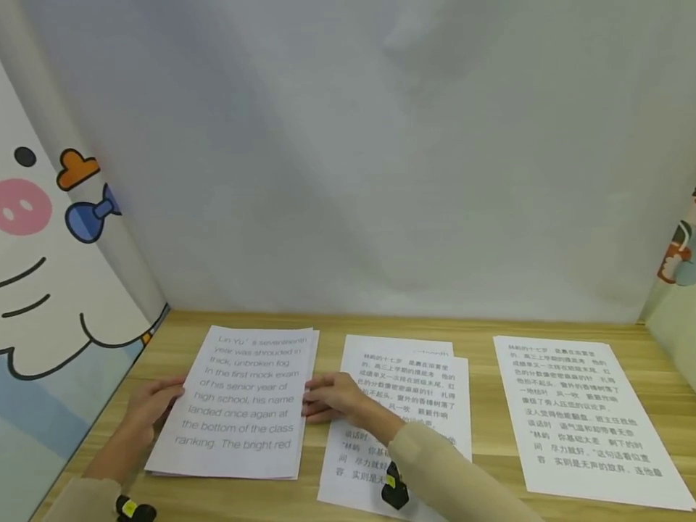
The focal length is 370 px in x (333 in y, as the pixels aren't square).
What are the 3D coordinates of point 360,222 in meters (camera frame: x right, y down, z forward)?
(0.022, -0.074, 0.653)

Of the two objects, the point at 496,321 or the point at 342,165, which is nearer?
the point at 342,165

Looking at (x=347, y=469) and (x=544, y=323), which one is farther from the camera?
(x=544, y=323)

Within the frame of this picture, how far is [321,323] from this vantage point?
0.76 metres

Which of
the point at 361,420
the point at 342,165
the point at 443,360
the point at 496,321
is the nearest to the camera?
the point at 361,420

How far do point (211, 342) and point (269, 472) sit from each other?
0.29 metres

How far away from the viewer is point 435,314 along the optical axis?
2.485ft

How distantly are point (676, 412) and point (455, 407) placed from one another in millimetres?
358

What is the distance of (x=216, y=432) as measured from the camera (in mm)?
585

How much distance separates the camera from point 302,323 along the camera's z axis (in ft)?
2.50

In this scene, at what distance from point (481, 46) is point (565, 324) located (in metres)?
0.61

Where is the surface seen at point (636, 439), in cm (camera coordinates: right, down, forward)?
(44.5, 30.6, 56.1)

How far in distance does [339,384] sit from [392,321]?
21.8cm

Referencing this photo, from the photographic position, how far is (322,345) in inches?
28.83

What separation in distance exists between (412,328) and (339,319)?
0.15 meters

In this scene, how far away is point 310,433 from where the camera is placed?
581mm

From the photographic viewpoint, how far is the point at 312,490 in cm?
51.8

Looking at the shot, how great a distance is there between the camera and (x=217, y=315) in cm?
79.4

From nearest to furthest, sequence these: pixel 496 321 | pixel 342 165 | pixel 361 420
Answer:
pixel 361 420
pixel 342 165
pixel 496 321

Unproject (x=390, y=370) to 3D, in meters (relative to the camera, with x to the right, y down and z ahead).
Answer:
(0.078, 0.224, 0.678)

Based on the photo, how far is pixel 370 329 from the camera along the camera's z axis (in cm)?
76.3

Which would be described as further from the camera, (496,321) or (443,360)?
(496,321)

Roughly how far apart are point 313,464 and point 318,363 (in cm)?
19.0
